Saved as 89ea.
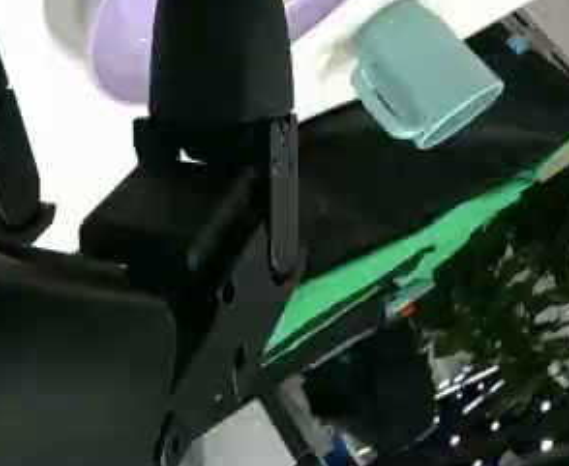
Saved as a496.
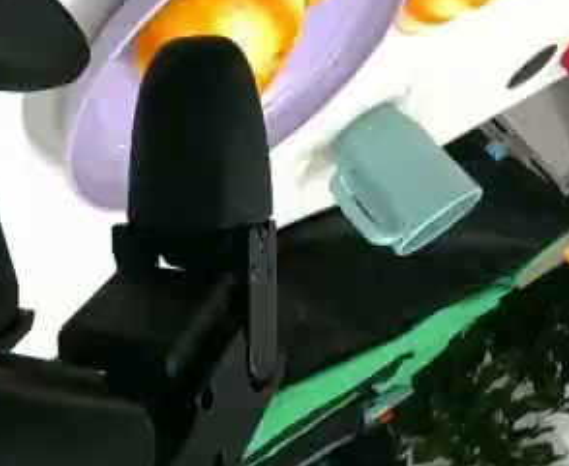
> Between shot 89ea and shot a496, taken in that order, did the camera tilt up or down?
Up.
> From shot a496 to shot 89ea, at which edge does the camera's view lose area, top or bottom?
Top.
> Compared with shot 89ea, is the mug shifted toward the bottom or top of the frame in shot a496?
Bottom.
